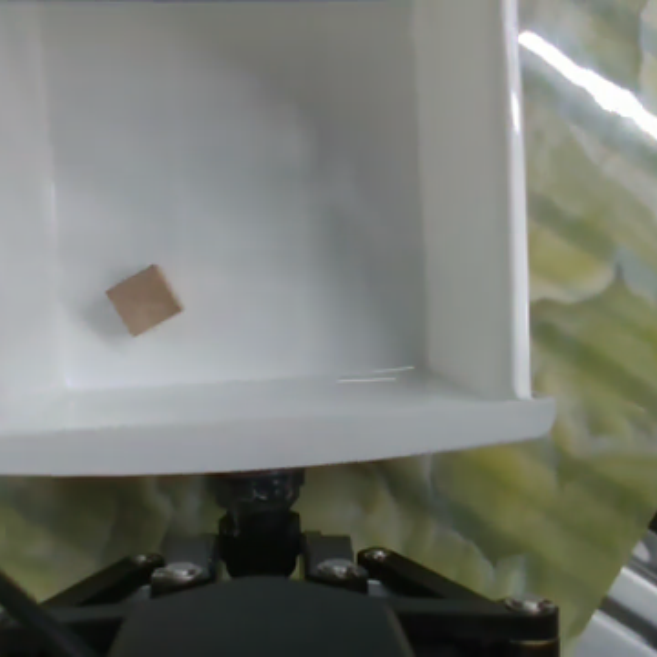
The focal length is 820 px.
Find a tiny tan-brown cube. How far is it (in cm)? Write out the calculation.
Position in the image: (143, 294)
Edge pixels: (119, 315), (168, 287)
Span in pixels = √((168 - 119)² + (315 - 287)²) = 56 px
Physical span ≈ 2.1 cm
Distance = focal length × physical span / span in pixels = 820 × 2.1 / 56 = 30.8 cm
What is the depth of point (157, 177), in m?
0.309
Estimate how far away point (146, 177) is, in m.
0.309
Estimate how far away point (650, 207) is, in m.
0.326
